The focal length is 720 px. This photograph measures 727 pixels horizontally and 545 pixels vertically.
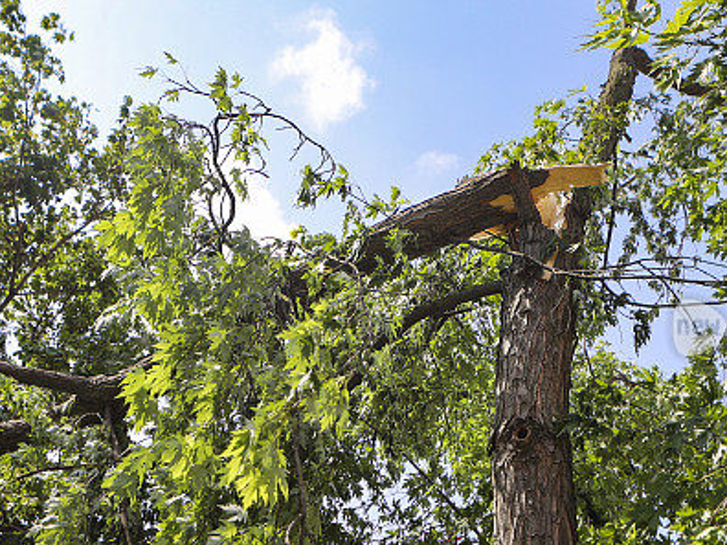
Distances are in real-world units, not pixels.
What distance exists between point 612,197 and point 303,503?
9.02 feet

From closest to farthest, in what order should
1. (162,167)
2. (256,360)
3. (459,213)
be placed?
(256,360) → (162,167) → (459,213)

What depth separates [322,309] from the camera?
10.8ft

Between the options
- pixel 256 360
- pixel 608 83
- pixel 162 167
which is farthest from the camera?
pixel 608 83

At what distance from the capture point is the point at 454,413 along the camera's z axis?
5157mm

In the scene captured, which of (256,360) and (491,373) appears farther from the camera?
(491,373)

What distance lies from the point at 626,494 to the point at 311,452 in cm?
233

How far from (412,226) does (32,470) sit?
9.70 ft

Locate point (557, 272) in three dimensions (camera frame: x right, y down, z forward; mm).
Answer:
(921, 10, 3479)

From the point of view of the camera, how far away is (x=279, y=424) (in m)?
2.86

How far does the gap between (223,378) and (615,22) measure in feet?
6.87

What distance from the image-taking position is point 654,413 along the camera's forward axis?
13.1 feet

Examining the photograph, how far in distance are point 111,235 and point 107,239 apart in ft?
0.09

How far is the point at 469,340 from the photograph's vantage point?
5049 millimetres

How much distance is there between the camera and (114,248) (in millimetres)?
3810

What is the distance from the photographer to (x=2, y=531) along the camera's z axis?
540 cm

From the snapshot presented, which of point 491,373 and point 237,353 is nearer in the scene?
point 237,353

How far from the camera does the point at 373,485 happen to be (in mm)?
4841

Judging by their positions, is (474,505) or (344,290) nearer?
(344,290)

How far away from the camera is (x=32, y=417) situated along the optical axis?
4.74 m

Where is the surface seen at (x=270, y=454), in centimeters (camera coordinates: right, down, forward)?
(-36, 71, 275)

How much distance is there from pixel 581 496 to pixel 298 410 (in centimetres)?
233

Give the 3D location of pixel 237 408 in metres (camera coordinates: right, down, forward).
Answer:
(-0.60, 0.66, 3.40)
